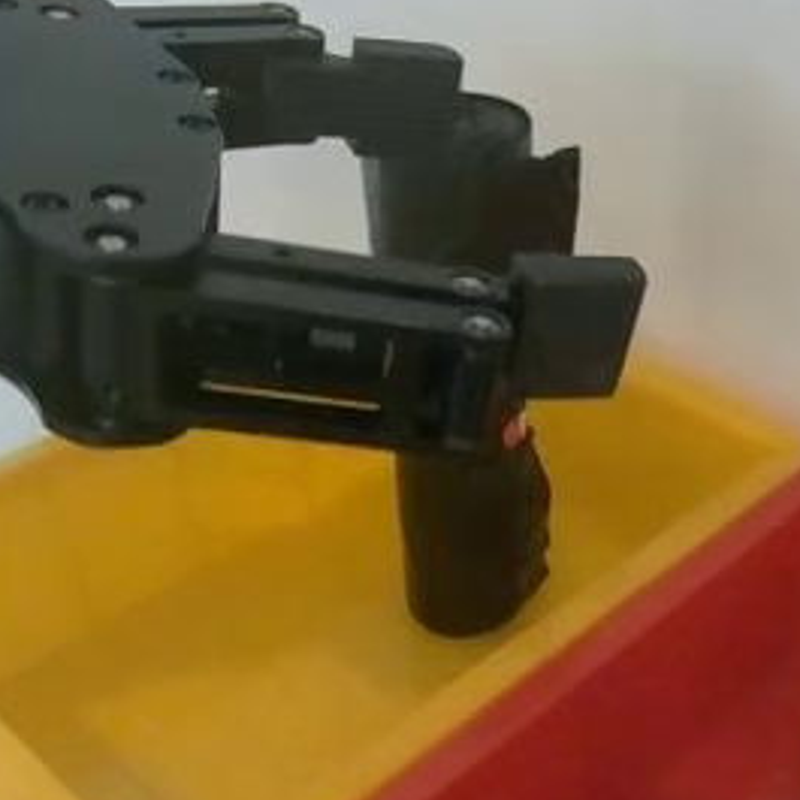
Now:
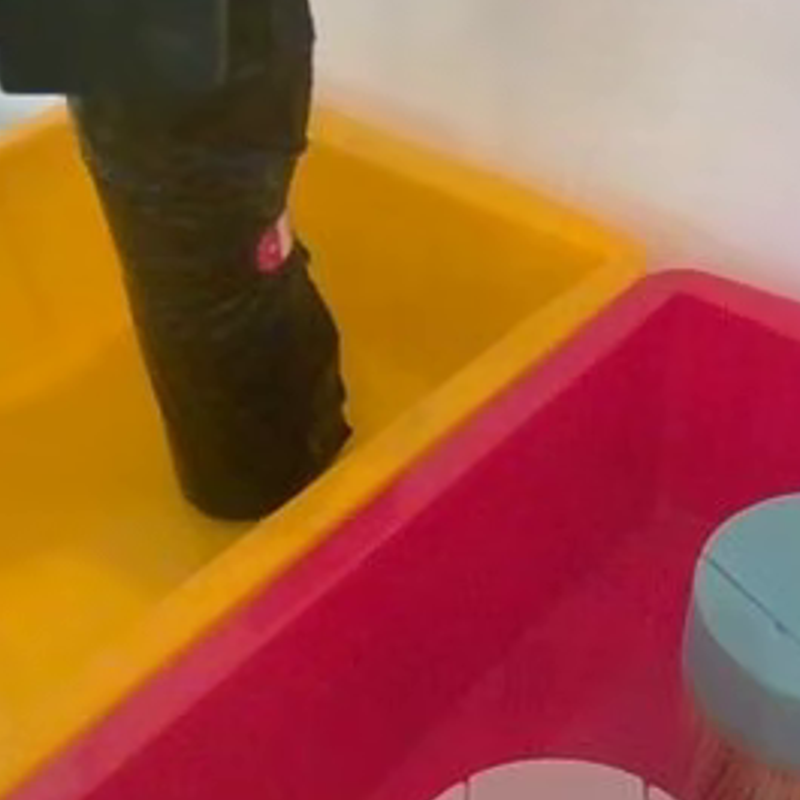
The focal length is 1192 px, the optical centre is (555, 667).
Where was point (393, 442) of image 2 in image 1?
[604, 589]
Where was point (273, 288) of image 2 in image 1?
[510, 461]
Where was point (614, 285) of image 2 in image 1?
[780, 474]
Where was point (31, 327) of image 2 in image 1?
[299, 471]
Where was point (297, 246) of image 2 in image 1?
[528, 426]
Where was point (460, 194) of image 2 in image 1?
[656, 392]
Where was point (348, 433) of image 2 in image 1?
[548, 574]
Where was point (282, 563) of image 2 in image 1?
[526, 674]
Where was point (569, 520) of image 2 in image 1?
[732, 657]
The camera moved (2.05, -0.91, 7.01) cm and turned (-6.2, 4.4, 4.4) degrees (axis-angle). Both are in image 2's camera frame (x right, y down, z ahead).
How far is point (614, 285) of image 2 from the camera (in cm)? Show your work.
Match in image 1: (780, 474)
Lens distortion: small
Without the rotation = (780, 474) rotated by (6.2, -4.4, -4.4) degrees = (670, 328)
Shift in x = 670 - 614 = 56 px
Pixels from centre = 670 - 555 = 115 px
Depth = (focal length × move right - pixels from centre × move ahead) / shift = (1192 × 2.05 - 115 × 7.01) / 56 = (2443.6 - 806.15) / 56 = 1637.45 / 56 = 29.2 cm
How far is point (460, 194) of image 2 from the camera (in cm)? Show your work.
Match in image 1: (656, 392)
Lens distortion: small
Without the rotation = (656, 392) rotated by (6.2, -4.4, -4.4) degrees = (539, 250)
Shift in x = 539 - 460 = 79 px
Pixels from centre = 539 - 555 = -16 px
Depth = (focal length × move right - pixels from centre × move ahead) / shift = (1192 × 2.05 - (-16) × 7.01) / 79 = (2443.6 - (-112.16)) / 79 = 2555.76 / 79 = 32.4 cm
